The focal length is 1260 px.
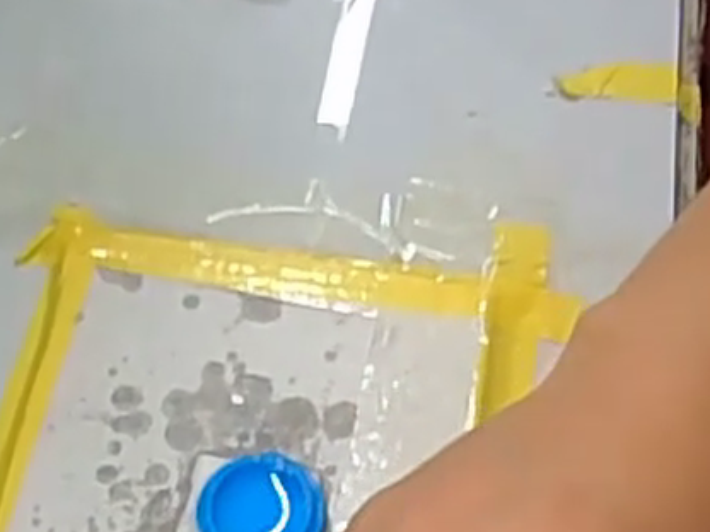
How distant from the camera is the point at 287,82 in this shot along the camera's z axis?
0.389 metres

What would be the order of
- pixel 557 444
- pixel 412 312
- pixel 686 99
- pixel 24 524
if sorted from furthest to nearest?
pixel 686 99 > pixel 412 312 > pixel 24 524 > pixel 557 444

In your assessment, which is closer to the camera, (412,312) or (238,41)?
(412,312)

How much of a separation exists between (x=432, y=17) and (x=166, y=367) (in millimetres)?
149

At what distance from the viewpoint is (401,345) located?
0.330 m

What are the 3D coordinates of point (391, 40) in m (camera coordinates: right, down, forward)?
(0.012, -0.072, 0.402)

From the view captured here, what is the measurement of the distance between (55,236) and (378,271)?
90mm

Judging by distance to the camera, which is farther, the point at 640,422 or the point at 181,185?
the point at 181,185

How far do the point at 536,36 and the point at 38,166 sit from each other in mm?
156

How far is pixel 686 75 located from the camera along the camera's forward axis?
391 millimetres

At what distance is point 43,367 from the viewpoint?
1.075 ft

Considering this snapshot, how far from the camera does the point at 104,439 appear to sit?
1.037ft

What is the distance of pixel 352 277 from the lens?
343mm

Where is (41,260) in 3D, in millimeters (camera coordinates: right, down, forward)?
(-87, -2, 348)

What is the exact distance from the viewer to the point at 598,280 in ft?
1.136

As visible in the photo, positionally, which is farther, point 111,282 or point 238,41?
point 238,41

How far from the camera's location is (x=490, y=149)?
1.217 feet

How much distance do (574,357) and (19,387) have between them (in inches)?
5.60

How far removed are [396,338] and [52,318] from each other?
9.2cm

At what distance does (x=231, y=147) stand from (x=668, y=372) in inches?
6.16

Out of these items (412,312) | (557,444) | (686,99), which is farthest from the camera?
(686,99)

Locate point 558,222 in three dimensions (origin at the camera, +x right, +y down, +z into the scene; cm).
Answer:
(5.7, -1.2, 35.7)

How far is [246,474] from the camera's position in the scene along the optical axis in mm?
305
